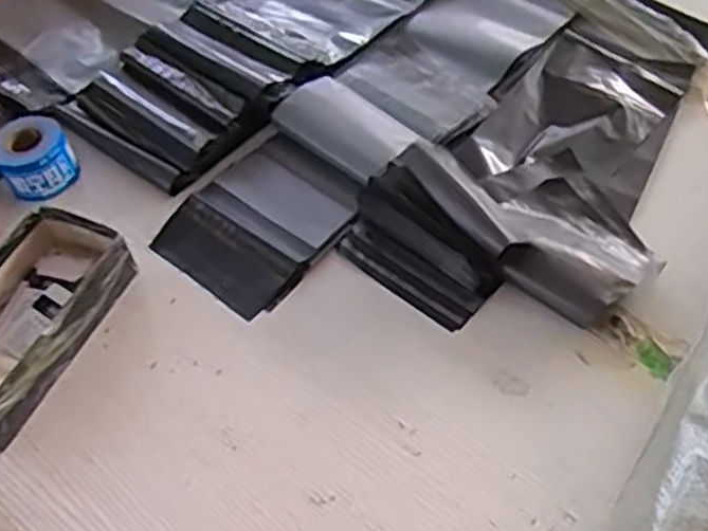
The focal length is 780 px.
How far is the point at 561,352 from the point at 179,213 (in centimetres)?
41.0

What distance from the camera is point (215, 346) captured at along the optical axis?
726mm

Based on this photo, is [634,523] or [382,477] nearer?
[634,523]

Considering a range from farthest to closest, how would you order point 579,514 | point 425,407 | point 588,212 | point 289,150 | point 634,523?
point 289,150 → point 588,212 → point 425,407 → point 579,514 → point 634,523

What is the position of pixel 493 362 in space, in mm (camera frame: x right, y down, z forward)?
(123, 86, 689)

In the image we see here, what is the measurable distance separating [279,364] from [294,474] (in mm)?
107

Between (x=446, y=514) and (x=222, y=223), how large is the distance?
36.2cm

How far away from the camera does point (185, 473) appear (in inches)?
25.81

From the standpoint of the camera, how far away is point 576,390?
26.27 inches

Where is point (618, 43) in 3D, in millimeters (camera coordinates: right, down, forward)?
(305, -255, 899)

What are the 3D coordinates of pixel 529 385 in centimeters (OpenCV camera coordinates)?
(15.2, 10.4, 67.4)

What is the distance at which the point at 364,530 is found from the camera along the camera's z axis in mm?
611

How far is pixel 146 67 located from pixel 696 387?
2.234 feet

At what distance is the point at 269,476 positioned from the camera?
64.3 centimetres

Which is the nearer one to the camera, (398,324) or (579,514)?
(579,514)

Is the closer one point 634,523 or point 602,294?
point 634,523

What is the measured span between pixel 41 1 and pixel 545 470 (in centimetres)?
88.5

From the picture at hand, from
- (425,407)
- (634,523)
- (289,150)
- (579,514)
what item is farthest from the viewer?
(289,150)

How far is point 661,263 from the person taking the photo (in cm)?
71.5

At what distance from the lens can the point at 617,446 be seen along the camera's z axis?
0.63 metres

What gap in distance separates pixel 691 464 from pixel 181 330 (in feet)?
1.47

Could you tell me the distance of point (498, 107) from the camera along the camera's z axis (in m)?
0.85

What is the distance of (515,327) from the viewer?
2.324 feet
